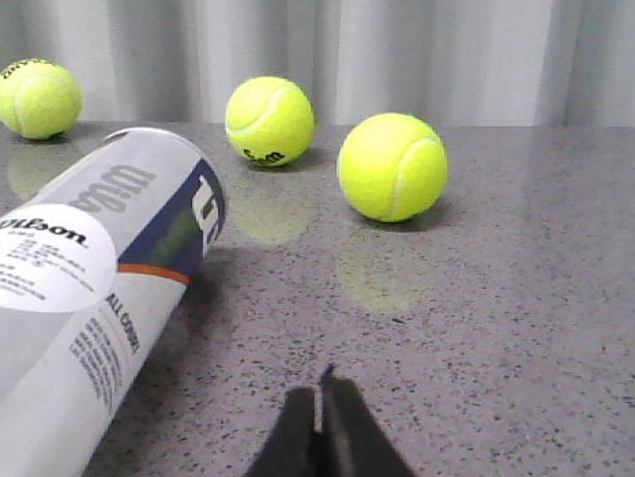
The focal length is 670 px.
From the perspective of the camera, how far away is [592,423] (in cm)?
25.3

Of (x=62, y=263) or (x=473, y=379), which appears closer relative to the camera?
(x=62, y=263)

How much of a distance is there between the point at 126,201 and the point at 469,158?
358 millimetres

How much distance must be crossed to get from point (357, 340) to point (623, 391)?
0.110 metres

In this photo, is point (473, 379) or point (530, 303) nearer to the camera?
point (473, 379)

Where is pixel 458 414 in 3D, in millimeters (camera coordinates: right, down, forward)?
(54, 67, 256)

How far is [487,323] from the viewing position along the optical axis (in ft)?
1.038

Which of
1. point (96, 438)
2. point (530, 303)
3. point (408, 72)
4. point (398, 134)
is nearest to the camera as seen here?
point (96, 438)

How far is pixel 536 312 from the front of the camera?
0.327 meters

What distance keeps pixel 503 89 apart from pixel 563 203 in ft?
0.712

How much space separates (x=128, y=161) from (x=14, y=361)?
13.4 centimetres

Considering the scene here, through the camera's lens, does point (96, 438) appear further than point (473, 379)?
No

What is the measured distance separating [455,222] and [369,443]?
1.147 feet

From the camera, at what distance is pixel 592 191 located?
0.485 metres

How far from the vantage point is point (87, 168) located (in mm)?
281

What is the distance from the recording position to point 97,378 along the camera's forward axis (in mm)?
198

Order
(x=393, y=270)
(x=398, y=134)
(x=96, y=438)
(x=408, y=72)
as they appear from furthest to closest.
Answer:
(x=408, y=72), (x=398, y=134), (x=393, y=270), (x=96, y=438)

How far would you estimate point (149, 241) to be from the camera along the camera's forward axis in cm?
25.6

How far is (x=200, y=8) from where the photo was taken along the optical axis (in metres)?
0.634

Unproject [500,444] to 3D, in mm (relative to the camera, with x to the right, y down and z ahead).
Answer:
(66, 74, 242)

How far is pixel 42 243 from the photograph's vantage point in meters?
0.218

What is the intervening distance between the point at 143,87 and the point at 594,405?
1.714 ft

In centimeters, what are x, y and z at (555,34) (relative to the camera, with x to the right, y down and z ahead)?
(21.5, -18.5, 61.8)
